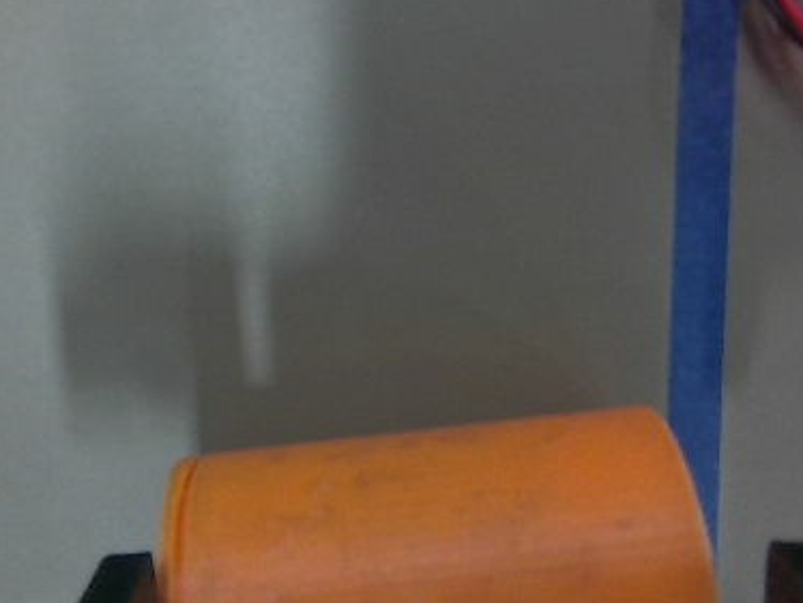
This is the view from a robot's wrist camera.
With depth held fixed, what translation aligns the gripper with the plain orange cylinder located at (514, 569) in millimeters? Format: JSON Positive means right and up.

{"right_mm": 8, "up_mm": 9}

